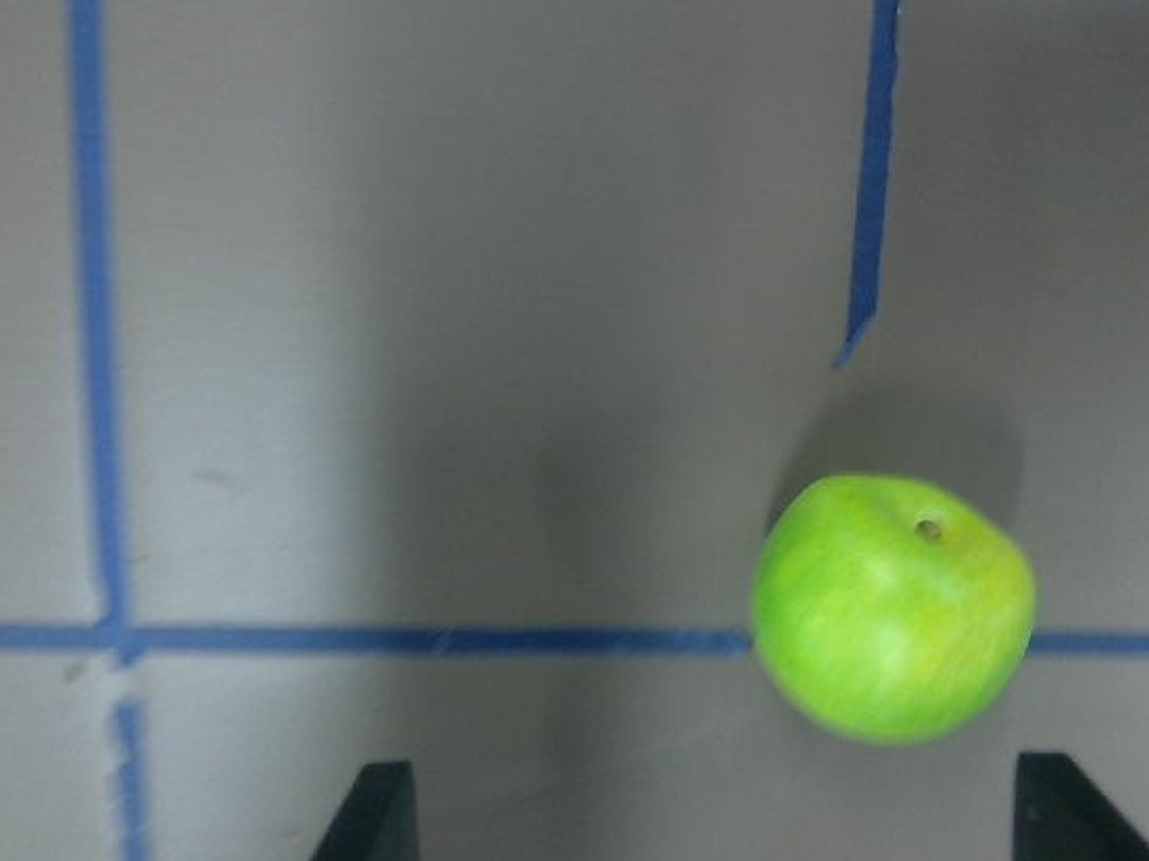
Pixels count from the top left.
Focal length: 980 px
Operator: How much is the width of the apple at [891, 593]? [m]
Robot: 0.081 meters
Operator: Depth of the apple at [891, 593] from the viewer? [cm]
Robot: 27.6 centimeters
